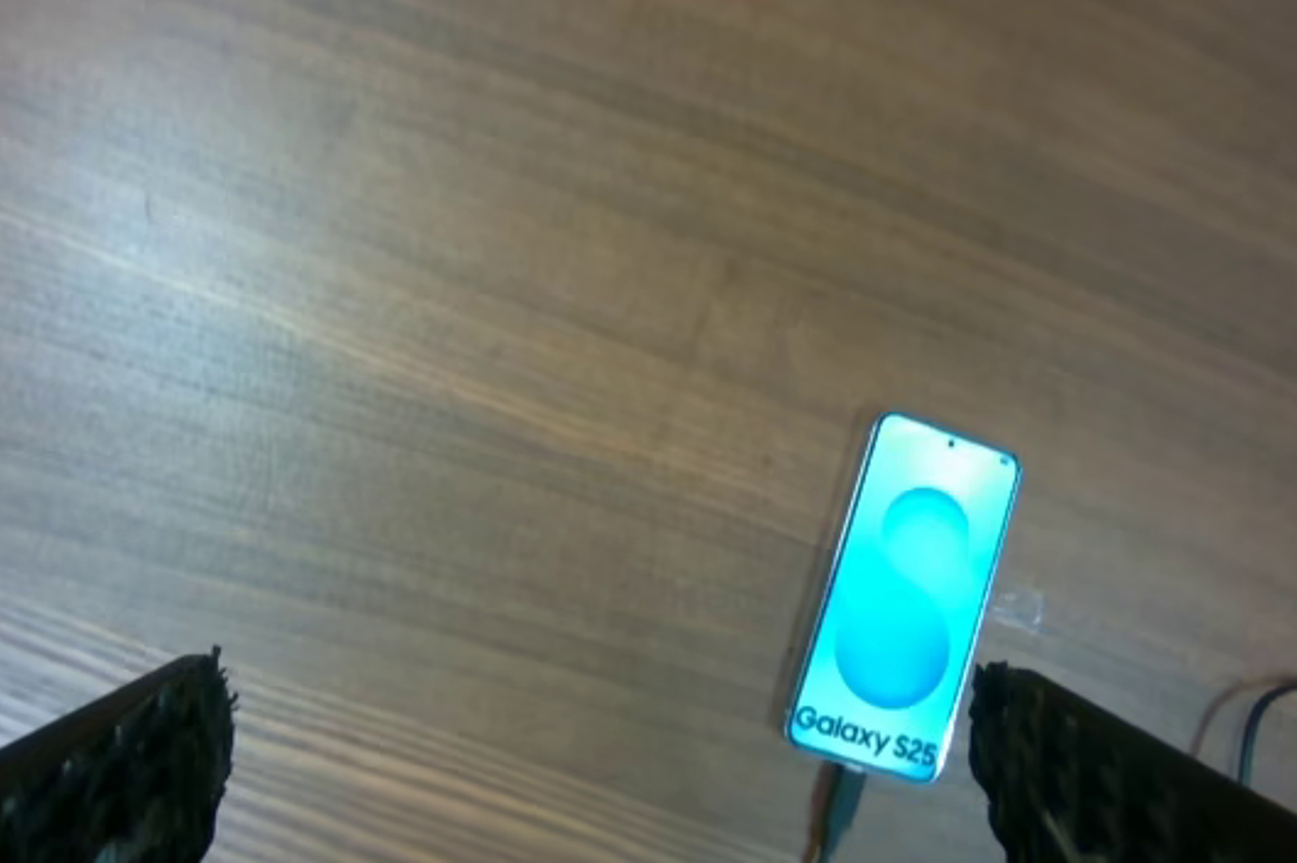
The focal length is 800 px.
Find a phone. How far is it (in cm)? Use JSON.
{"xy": [891, 653], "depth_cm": 33.2}
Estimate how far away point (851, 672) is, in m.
0.329
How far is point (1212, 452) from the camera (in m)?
0.373
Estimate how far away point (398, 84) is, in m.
0.326
